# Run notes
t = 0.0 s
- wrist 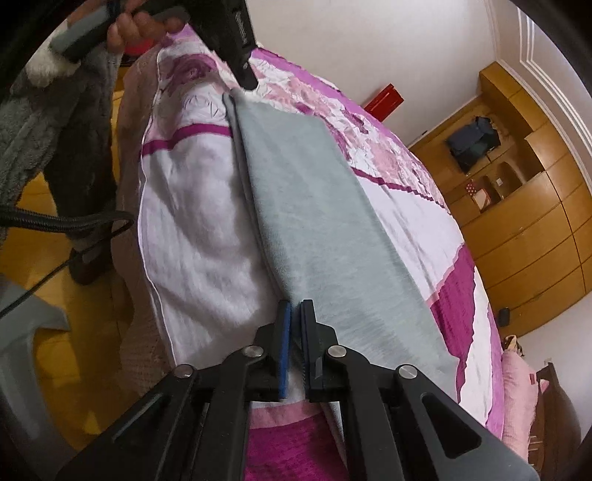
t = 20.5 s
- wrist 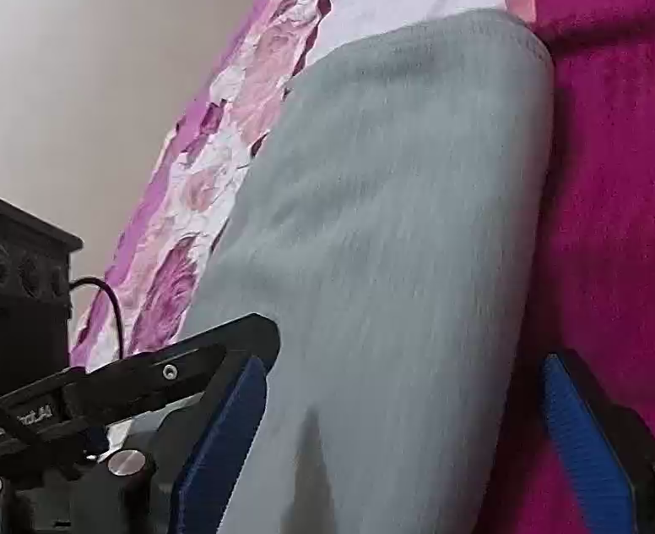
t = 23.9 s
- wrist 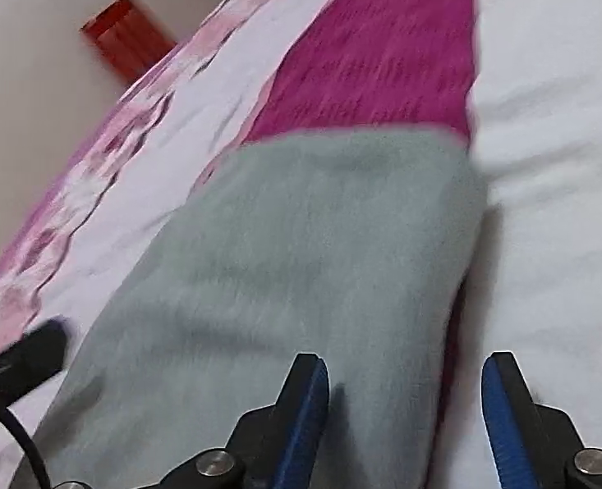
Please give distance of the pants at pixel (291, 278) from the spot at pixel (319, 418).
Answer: 67 millimeters
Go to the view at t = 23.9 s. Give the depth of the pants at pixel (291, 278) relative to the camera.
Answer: 169 millimeters
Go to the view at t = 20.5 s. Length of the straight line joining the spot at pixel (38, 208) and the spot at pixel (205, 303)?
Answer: 1535 millimeters
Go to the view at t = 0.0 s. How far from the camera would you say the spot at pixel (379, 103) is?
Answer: 1786 millimeters
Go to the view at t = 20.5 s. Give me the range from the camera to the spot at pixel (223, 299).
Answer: 194 millimeters
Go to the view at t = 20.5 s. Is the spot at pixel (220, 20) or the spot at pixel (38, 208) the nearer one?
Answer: the spot at pixel (38, 208)
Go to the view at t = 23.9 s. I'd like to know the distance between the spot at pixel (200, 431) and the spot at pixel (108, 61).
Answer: 2189 millimeters
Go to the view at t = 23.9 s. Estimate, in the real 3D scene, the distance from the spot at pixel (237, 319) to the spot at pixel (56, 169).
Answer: 1924 millimeters
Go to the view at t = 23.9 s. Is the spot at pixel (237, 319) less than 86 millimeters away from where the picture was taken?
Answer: no
